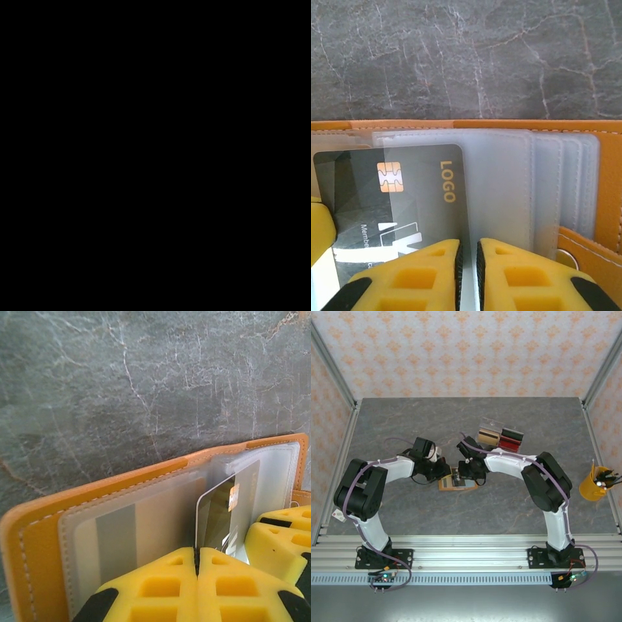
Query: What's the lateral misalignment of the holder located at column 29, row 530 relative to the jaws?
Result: 4.0 cm left
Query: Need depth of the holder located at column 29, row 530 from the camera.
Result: roughly 6.0 cm
